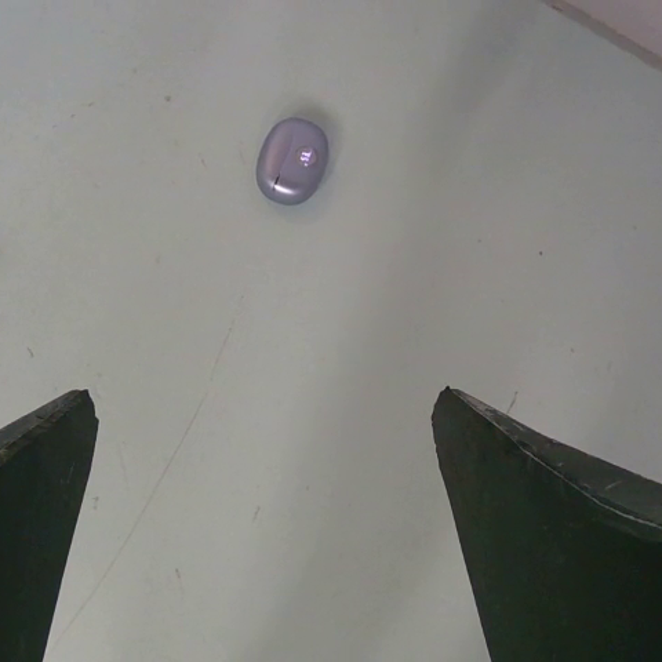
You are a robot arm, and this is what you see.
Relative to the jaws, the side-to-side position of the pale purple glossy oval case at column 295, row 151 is 21 millimetres right.
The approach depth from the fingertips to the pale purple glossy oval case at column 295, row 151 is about 283 millimetres.
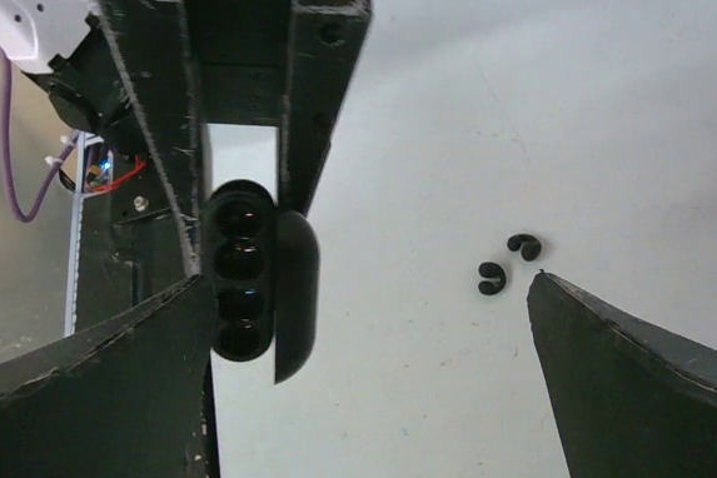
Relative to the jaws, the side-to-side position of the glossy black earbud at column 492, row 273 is 95 millimetres right.
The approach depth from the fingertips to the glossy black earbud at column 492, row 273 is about 160 millimetres.
